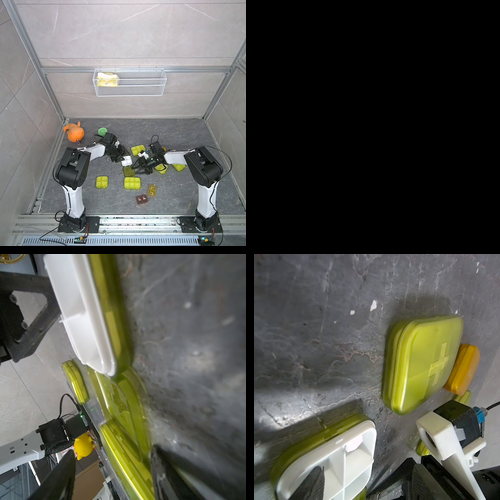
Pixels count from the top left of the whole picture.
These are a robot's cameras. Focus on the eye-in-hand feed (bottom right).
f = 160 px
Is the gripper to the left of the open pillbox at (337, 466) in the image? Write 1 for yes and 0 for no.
0

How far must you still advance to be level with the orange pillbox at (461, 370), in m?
0.152 m

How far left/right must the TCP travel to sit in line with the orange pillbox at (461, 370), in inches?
Right: 5.3 in

